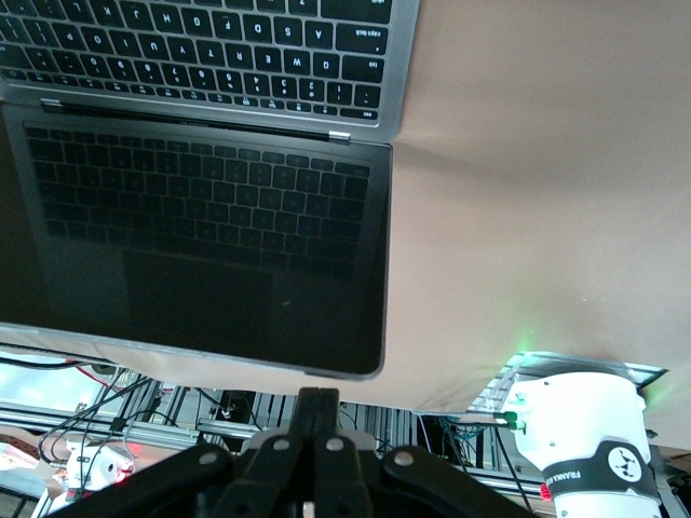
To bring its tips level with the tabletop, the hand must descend 8.4 inches.
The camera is 10.7 inches above the tabletop.
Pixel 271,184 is 2.9 inches above the tabletop.
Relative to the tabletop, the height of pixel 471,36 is 0.0 inches.
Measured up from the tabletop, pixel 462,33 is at 0.0 inches.
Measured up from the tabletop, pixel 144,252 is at 5.6 inches.
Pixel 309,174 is 2.2 inches above the tabletop.
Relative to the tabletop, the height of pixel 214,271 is 5.9 inches.
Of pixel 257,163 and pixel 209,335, pixel 257,163 is lower.
